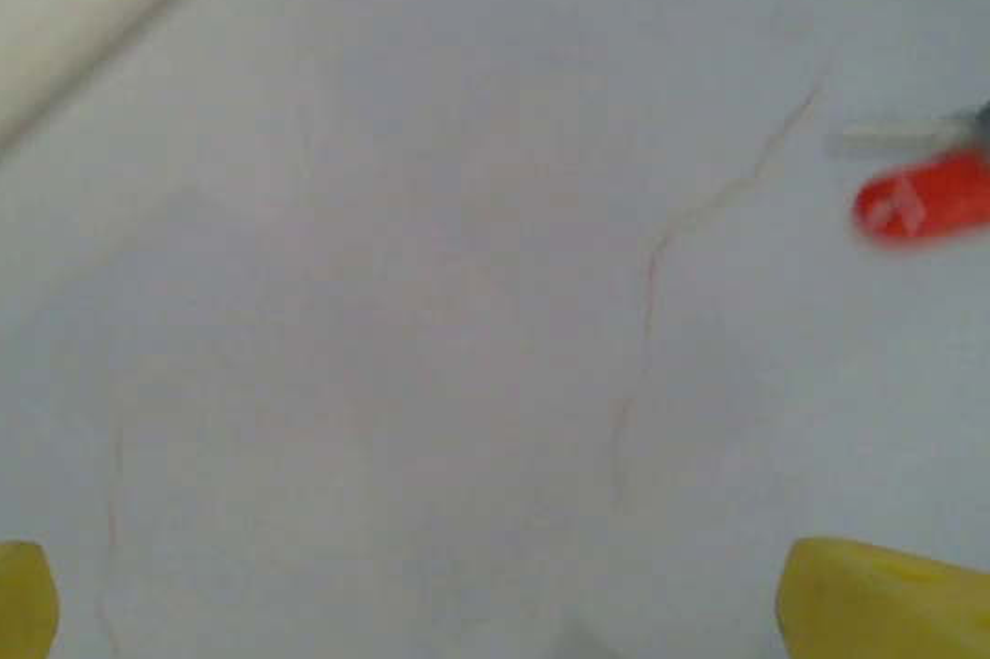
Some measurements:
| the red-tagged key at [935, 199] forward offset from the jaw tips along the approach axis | 10.6 cm |
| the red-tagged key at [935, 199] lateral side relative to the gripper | right |
